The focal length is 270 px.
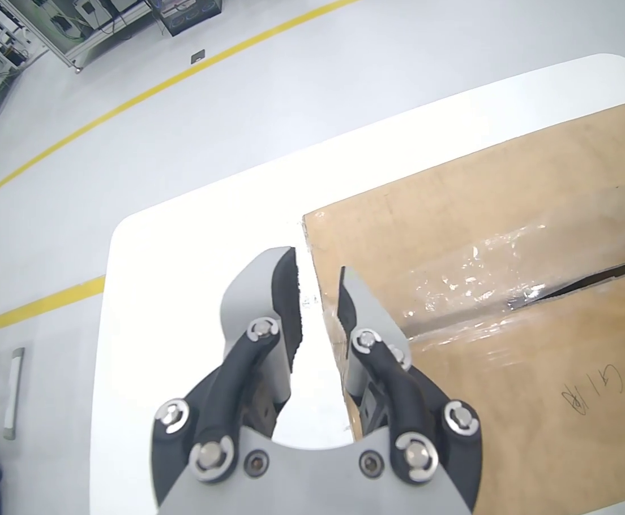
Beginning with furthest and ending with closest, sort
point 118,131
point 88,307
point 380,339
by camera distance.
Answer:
1. point 118,131
2. point 88,307
3. point 380,339

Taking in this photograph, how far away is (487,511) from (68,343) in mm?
1822

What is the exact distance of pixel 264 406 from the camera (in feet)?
0.279

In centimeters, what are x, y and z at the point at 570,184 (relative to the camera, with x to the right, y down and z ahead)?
(18.5, -5.4, 18.3)

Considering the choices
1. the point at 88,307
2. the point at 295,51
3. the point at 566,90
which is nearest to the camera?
the point at 566,90

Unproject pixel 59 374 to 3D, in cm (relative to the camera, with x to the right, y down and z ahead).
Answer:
(-126.6, 58.1, 126.3)

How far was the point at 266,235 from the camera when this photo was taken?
0.448 m

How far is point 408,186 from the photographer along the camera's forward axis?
8.69 inches

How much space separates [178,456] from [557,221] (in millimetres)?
243

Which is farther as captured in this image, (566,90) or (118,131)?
(118,131)

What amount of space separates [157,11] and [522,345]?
3.017m

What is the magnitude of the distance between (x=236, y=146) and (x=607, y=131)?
1518mm

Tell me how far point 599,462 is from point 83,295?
1.901 meters

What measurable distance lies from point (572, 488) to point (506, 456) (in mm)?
38

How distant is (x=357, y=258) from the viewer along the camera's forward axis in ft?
0.694

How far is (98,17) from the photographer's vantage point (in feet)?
7.425

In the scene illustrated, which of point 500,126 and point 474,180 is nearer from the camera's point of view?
point 474,180

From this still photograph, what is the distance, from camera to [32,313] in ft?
4.891

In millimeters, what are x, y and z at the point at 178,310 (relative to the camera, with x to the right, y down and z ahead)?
(-225, 88, 447)

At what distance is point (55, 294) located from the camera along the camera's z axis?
58.48 inches

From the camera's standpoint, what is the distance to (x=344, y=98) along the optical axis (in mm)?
1375

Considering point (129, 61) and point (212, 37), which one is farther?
point (129, 61)

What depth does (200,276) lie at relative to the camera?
459mm
